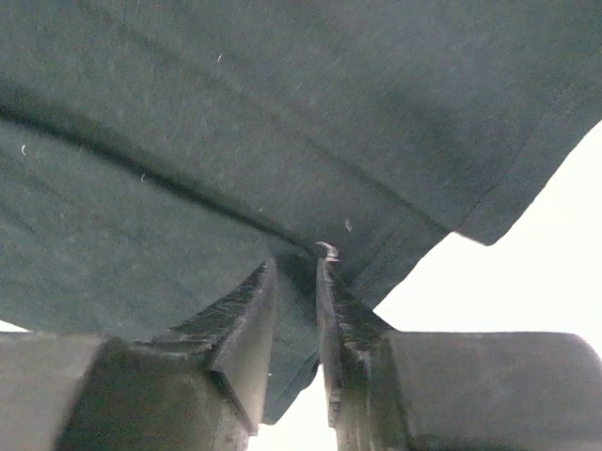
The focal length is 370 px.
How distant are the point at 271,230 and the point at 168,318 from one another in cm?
6.6

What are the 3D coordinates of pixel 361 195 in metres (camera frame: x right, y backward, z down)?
(0.021, -0.146, -0.011)

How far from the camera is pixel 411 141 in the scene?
134mm

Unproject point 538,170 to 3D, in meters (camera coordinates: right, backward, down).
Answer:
(0.090, -0.143, -0.021)

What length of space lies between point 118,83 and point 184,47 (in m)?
0.027

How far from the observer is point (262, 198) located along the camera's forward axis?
0.144 meters

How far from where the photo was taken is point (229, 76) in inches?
4.76

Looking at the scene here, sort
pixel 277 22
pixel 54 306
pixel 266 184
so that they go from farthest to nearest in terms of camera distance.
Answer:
pixel 54 306 > pixel 266 184 > pixel 277 22

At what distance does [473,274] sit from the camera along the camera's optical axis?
6.88 inches

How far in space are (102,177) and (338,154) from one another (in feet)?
0.283

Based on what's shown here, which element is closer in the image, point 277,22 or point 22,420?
point 22,420

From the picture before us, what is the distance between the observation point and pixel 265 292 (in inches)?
5.00

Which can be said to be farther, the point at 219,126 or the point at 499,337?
the point at 219,126

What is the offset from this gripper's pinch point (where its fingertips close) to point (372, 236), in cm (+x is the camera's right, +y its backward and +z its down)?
(3.2, -0.6, -1.3)

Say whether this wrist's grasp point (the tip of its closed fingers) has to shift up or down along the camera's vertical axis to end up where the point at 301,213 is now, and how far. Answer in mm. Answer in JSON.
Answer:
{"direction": "up", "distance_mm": 22}

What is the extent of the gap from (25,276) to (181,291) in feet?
0.213

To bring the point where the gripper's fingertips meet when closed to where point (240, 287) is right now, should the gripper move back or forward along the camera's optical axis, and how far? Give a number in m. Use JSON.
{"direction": "back", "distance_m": 0.035}

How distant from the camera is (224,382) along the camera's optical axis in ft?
0.251

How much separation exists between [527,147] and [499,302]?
0.084 m

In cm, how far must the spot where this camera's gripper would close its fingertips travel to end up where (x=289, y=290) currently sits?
1.6

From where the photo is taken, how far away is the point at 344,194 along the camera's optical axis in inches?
5.72

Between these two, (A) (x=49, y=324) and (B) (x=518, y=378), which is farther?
(A) (x=49, y=324)

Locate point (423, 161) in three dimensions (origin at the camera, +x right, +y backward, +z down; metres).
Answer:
(0.043, -0.137, -0.023)

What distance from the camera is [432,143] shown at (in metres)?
0.134

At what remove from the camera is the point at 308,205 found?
14.7 centimetres

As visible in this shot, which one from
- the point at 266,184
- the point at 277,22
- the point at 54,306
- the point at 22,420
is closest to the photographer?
the point at 22,420

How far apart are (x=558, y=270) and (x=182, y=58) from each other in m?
0.188
